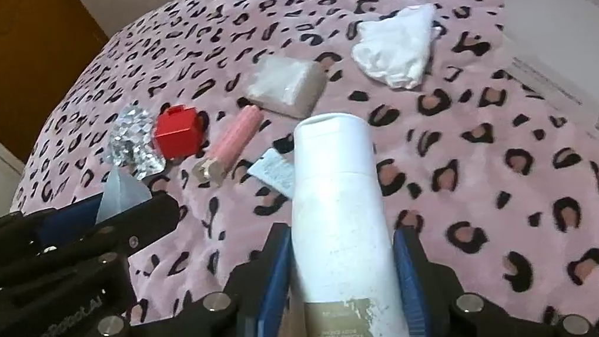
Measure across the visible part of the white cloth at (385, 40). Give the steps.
True span ≈ 8.0 cm
Edge pixels: (359, 36), (430, 49)
Span in the image = √((430 − 359)² + (49 − 36)²) = 72 px
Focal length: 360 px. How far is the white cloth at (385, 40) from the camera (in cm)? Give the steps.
Depth = focal length × true span ÷ span in the image = 360 × 8.0 ÷ 72 = 40.0 cm
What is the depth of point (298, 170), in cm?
12.1
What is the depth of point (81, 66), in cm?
155.9
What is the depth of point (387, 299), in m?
0.094
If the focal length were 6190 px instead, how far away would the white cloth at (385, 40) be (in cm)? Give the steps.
Depth = focal length × true span ÷ span in the image = 6190 × 8.0 ÷ 72 = 687.8 cm
